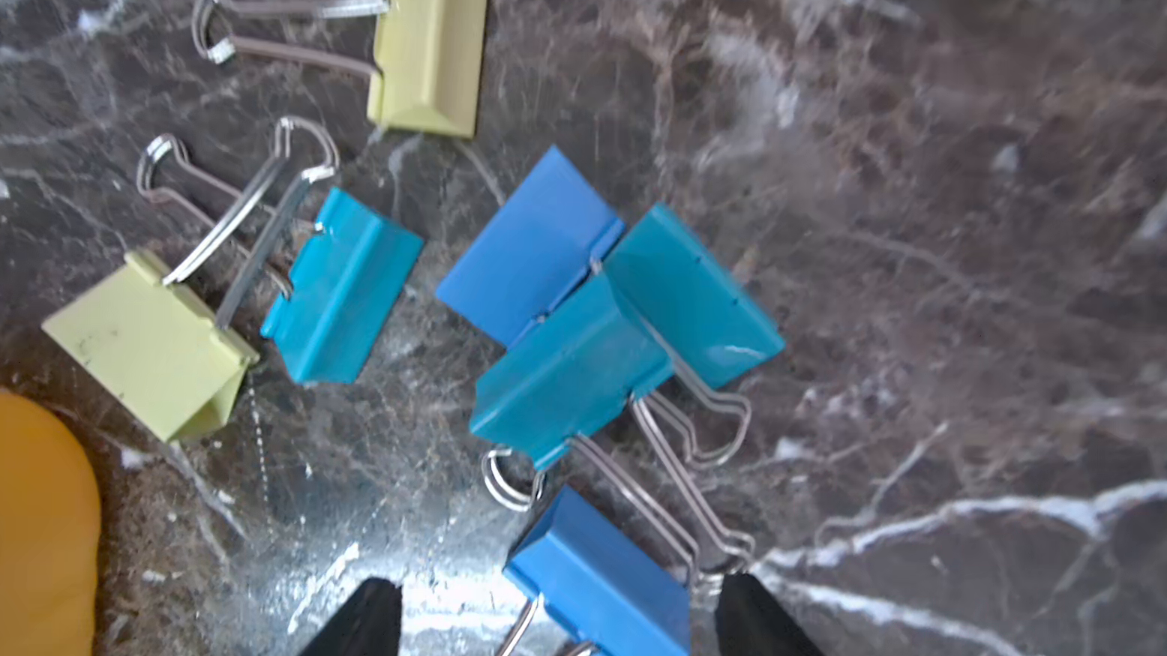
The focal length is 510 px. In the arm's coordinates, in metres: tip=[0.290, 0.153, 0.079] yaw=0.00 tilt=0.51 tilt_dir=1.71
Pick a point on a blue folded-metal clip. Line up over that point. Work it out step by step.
Blue folded-metal clip: pixel (608, 593)
Going straight down, the gripper lands at: (569, 508)
Error right in the picture ≈ 0.011 m
Error up in the picture ≈ -0.020 m
Picture right, in the arm's axes = (cos(yaw), sin(yaw)) = (cos(0.00), sin(0.00)) = (1.000, 0.000)
Picture up, in the arm's axes = (-sin(yaw), cos(yaw)) = (0.000, 1.000)
Move = error right * picture right + error up * picture up = 0.011 * (1.000, 0.000) + (-0.020) * (0.000, 1.000) = (0.011, -0.020) m
Target = tip + move = (0.290, 0.153) + (0.011, -0.020) = (0.301, 0.133) m
Distance to move = sqrt(0.011^2 + (-0.020)^2) = 0.023 m
Already lined up (within 0.02 m)? 0.023 >= 0.02, so no
